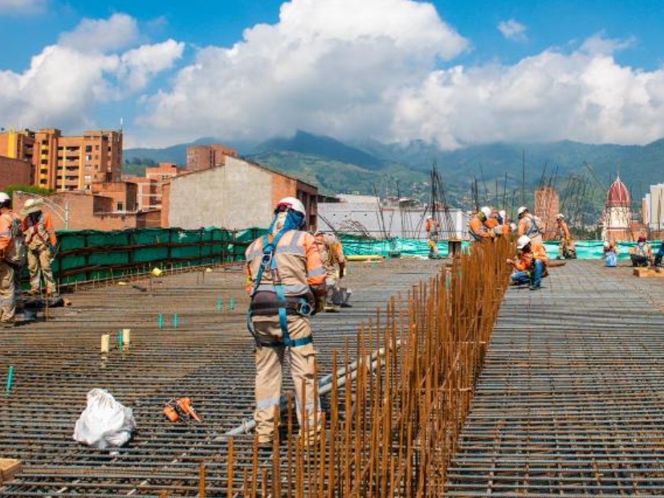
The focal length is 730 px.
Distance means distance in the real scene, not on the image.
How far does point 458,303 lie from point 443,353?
90 centimetres

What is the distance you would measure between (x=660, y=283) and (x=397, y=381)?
1116 centimetres

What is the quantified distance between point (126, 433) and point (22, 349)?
142 inches

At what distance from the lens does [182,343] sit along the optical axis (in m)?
7.79

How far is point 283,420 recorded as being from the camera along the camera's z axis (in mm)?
4722

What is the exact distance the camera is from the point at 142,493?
11.7 feet

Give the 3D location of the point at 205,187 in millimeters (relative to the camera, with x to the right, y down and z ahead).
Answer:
(-7707, -3755, 44133)

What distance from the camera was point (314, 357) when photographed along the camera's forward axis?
425 cm

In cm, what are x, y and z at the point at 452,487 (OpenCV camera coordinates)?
(62, 122, 374)

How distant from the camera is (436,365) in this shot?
418cm

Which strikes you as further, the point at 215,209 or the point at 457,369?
the point at 215,209

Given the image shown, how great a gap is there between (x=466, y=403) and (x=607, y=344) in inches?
121

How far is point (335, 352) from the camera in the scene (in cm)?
329

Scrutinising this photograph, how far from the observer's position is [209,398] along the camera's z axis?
17.8ft

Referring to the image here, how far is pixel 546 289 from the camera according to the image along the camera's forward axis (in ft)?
43.3

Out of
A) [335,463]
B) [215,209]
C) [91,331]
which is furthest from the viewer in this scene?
[215,209]

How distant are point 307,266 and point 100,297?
29.3ft

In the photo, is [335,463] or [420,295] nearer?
[335,463]

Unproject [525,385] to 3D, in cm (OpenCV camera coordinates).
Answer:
(152, 107, 578)

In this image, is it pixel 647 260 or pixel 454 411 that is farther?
pixel 647 260

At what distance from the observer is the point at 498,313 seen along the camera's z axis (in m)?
9.61

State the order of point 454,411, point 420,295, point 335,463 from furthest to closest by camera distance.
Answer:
point 420,295 → point 454,411 → point 335,463

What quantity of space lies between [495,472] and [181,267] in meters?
15.8
